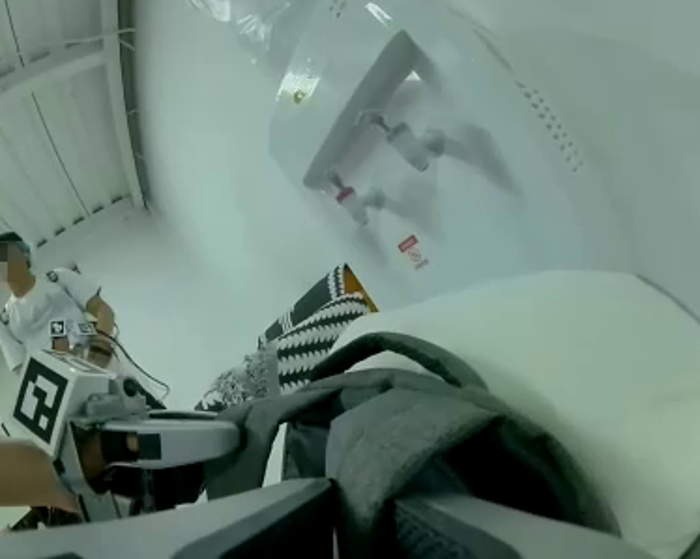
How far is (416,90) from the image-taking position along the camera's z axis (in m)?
0.261

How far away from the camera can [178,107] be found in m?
1.391

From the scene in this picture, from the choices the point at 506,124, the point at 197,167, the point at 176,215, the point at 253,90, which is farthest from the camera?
the point at 176,215

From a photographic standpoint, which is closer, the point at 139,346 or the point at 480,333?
the point at 480,333

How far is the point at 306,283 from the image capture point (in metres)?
1.265

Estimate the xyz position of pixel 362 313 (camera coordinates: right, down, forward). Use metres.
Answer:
(0.035, 0.095, 0.808)

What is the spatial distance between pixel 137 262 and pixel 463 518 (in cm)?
354.2

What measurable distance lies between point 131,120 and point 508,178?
2.974 metres

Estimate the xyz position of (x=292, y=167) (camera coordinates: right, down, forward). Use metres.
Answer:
(-0.083, -0.168, 0.419)

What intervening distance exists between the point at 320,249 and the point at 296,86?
75.1 cm

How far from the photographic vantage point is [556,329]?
0.138 meters

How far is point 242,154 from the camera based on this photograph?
3.797ft

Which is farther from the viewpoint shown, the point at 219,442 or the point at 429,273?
the point at 429,273

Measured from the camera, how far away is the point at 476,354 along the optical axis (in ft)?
0.554

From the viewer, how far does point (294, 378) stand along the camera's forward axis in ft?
2.106

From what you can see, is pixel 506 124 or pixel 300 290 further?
pixel 300 290

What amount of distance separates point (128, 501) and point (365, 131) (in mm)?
425

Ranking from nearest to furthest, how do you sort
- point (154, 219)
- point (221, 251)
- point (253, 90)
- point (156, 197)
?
point (253, 90), point (221, 251), point (156, 197), point (154, 219)

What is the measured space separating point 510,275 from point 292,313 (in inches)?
47.97

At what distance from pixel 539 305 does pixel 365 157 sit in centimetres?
26.3

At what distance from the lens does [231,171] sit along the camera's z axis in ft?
4.232

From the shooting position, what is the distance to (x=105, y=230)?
105.70 inches

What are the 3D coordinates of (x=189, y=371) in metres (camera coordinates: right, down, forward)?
(-1.641, 0.872, 2.555)
